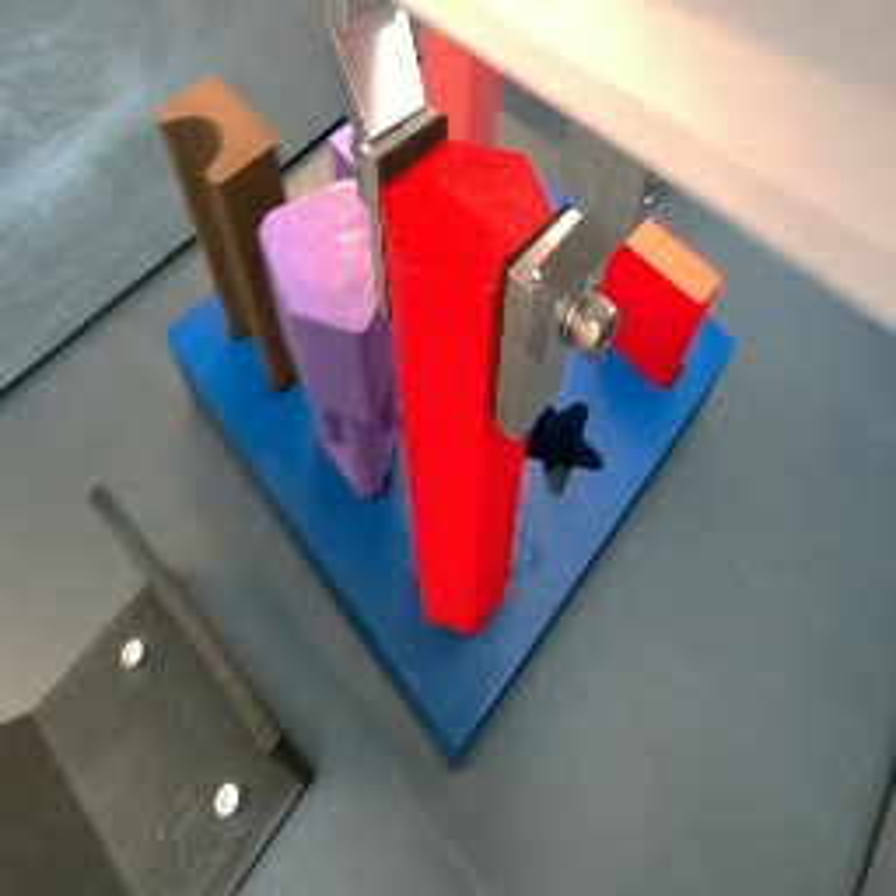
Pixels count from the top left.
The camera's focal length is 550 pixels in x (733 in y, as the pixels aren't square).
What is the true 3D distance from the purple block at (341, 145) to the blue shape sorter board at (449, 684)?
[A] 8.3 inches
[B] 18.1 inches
[A]
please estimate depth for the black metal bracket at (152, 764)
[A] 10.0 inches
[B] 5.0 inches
[A]
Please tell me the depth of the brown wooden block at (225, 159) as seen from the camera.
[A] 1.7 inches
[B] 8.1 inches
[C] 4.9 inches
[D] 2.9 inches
[B]
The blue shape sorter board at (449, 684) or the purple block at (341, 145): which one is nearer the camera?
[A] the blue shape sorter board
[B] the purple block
[A]
